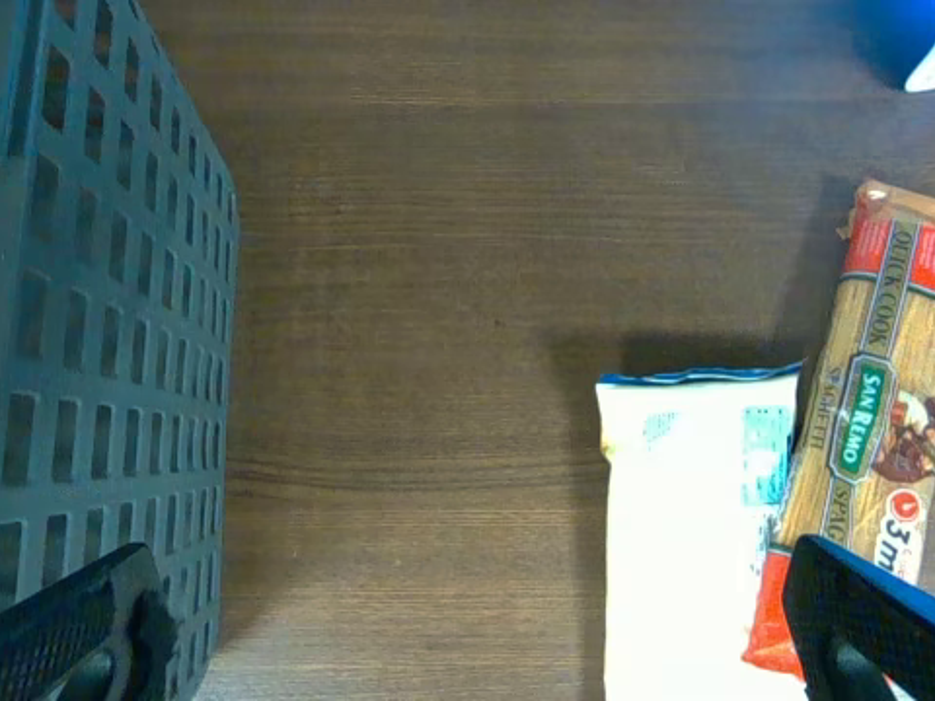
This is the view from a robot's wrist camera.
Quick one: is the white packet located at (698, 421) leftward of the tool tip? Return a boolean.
False
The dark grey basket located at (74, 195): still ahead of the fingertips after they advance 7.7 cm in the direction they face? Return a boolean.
True
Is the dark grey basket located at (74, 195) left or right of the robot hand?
Left.
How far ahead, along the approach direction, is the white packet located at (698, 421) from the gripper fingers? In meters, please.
0.255 m.
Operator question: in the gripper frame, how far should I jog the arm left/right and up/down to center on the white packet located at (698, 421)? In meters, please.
0.132 m right / 0.134 m down.
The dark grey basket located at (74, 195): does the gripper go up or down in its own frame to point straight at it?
Up.
